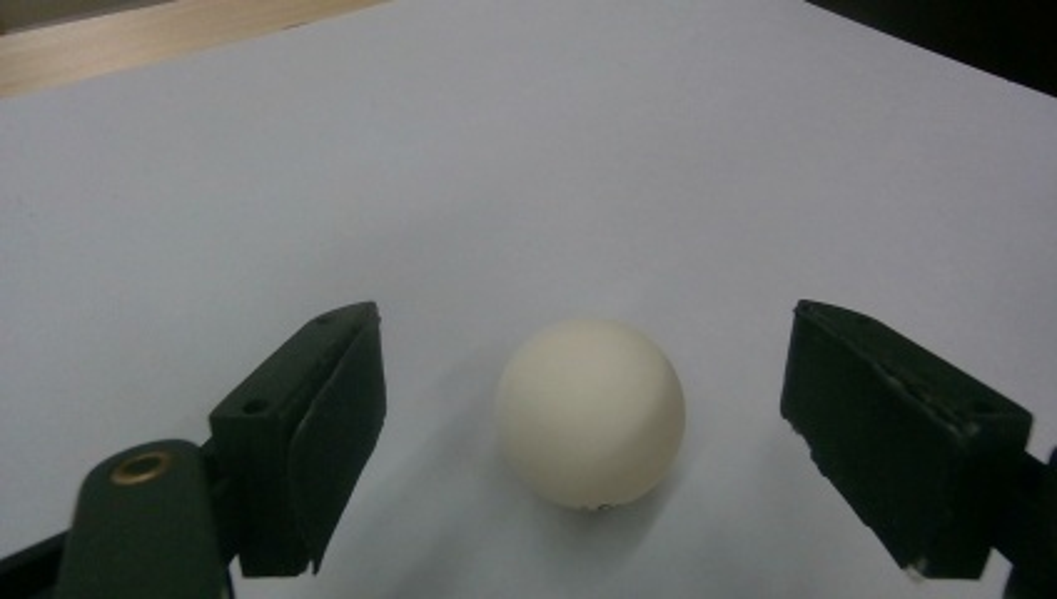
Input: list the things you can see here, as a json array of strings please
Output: ["off-white ball", "two dark gripper jaws", "pale flat surface", "light wooden edge"]
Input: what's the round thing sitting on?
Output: a plain whitish-grey surface
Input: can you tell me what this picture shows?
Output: a cream-white ball sits on a pale, flat surface between the two dark jaws of a gripper.
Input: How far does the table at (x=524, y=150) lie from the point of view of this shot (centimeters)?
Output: ~20.7 centimeters
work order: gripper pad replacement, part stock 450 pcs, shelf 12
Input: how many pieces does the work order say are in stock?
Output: 450 pcs
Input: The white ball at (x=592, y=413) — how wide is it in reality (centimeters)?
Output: ~3.7 centimeters
